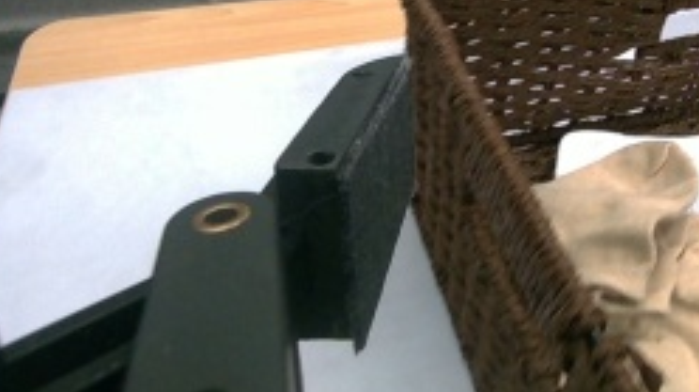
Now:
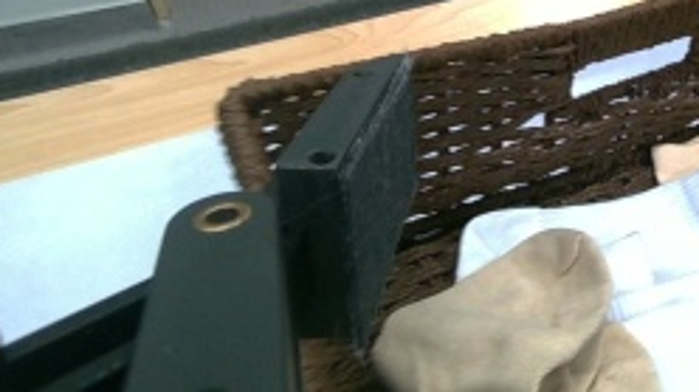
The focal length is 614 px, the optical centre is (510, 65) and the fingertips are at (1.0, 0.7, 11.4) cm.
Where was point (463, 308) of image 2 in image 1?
[570, 190]
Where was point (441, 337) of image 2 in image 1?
[557, 203]
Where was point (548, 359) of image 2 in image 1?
[658, 212]
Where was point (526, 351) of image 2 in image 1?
[638, 207]
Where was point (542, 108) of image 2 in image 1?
[636, 43]
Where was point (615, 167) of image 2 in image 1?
[683, 114]
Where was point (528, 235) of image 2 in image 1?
[618, 147]
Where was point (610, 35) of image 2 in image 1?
out of view
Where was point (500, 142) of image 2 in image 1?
[598, 68]
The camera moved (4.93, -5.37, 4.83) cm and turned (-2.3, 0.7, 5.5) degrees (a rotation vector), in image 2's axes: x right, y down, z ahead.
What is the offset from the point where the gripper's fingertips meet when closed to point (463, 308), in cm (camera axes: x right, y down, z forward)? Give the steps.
Match in image 1: (570, 190)
Lens distortion: small
Without the rotation = (570, 190) rotated by (2.3, -0.7, -5.5) degrees = (572, 159)
Shift in y = 159 - 308 = -149 px
Pixels from centre = 159 - 65 = 94 px
Depth = (focal length * move down - pixels from centre * move ahead) / shift = (614 * (-5.37) - 94 * 4.83) / (-149) = (-3297.18 - 454.02) / (-149) = -3751.2 / (-149) = 25.2 cm
Right of the camera = (x - centre x) * depth / focal length = (463 - 510) * 25.2 / 614 = -1.9 cm
Down from the camera = (y - centre y) * depth / focal length = (308 - 65) * 25.2 / 614 = 10.0 cm
From the fingertips = (right, down, depth) - fingertips = (-1.9, 10.0, 25.2) - (1.0, 0.7, 11.4) = (-2.9, 9.3, 13.8) cm
Between the fingers? no
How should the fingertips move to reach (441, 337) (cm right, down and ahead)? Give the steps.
Match in image 1: (557, 203)
Lens distortion: small
Without the rotation = (557, 203) rotated by (2.3, -0.7, -5.5) degrees = (561, 173)
Shift in y = 173 - 337 = -164 px
Pixels from centre = 173 - 65 = 108 px
Depth = (focal length * move down - pixels from centre * move ahead) / shift = (614 * (-5.37) - 108 * 4.83) / (-164) = (-3297.18 - 521.64) / (-164) = -3818.82 / (-164) = 23.3 cm
Right of the camera = (x - centre x) * depth / focal length = (441 - 510) * 23.3 / 614 = -2.6 cm
Down from the camera = (y - centre y) * depth / focal length = (337 - 65) * 23.3 / 614 = 10.3 cm
From the fingertips = (right, down, depth) - fingertips = (-2.6, 10.3, 23.3) - (1.0, 0.7, 11.4) = (-3.6, 9.6, 11.9) cm
Between the fingers? no
